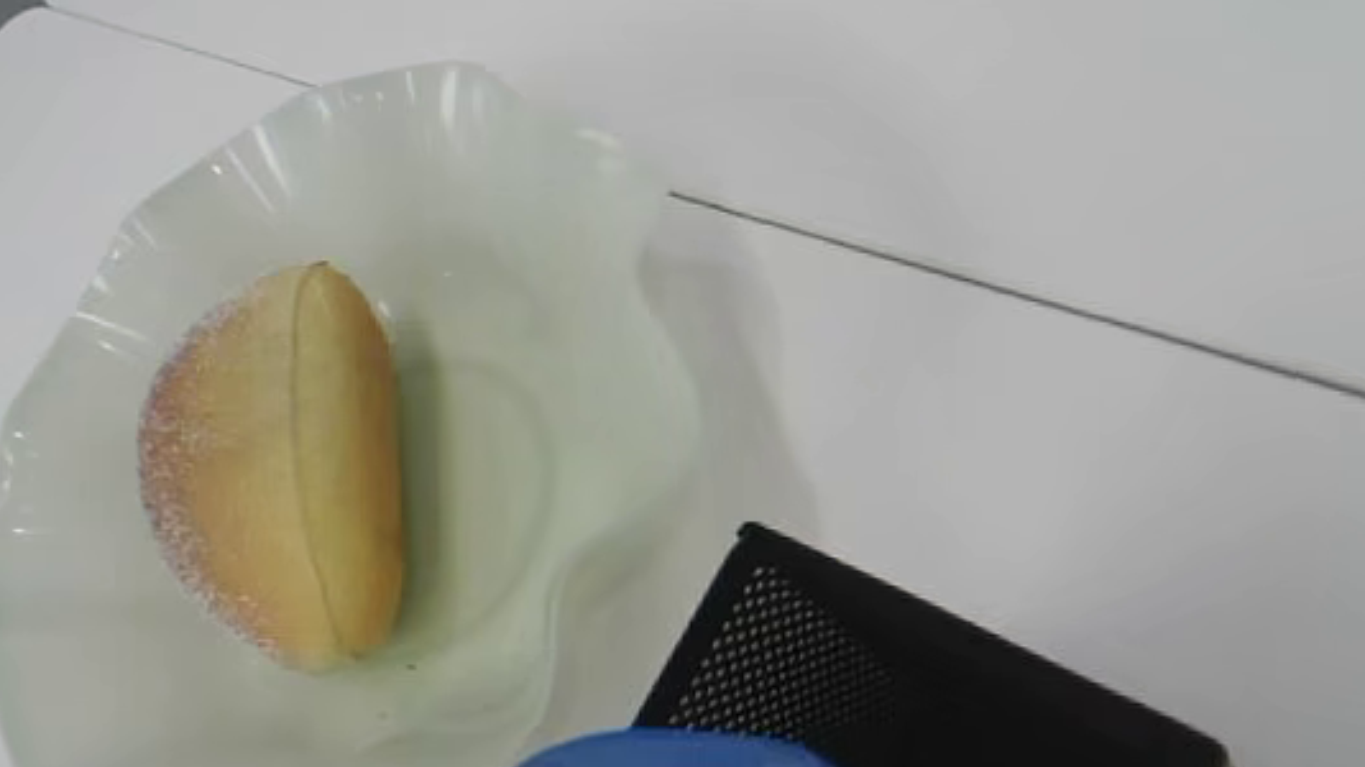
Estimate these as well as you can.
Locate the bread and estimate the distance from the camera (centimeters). <287, 461>, 31 centimetres
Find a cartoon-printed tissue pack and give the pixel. No cartoon-printed tissue pack in this image
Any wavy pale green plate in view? Yes
